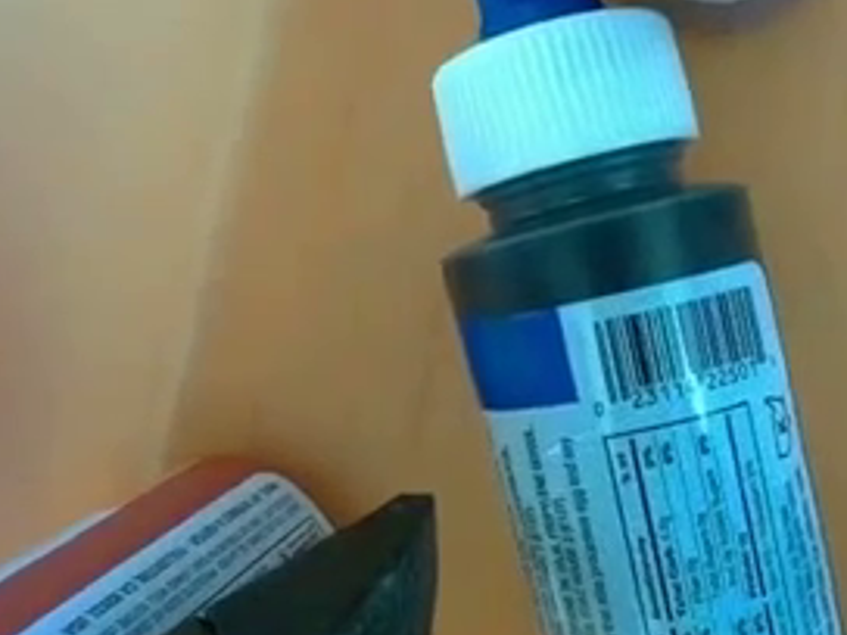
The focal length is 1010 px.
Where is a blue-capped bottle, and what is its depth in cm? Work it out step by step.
Location: (608, 291)
Endpoints: (484, 403), (777, 332)
Size in the image = √((777 - 484)² + (403 - 332)²) = 301 px
Actual size ≈ 2.9 cm
Depth = focal length · actual size / size in the image = 1010 · 2.9 / 301 = 9.7 cm
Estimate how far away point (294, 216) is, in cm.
13.5
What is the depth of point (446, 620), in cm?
13.8
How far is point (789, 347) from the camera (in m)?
0.128
